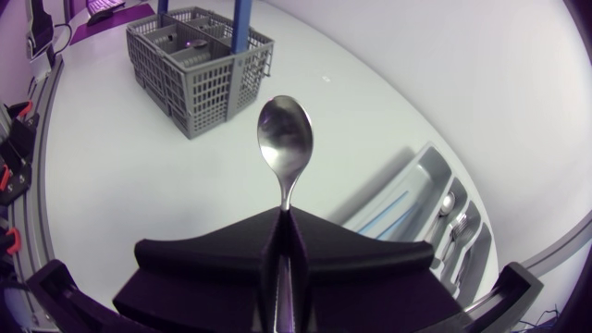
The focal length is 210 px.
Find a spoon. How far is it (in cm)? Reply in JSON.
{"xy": [284, 130], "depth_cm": 10.7}
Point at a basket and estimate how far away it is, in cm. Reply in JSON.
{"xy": [200, 81], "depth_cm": 21.0}
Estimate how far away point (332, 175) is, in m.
0.311
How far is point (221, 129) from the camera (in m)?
0.303
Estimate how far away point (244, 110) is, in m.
0.339
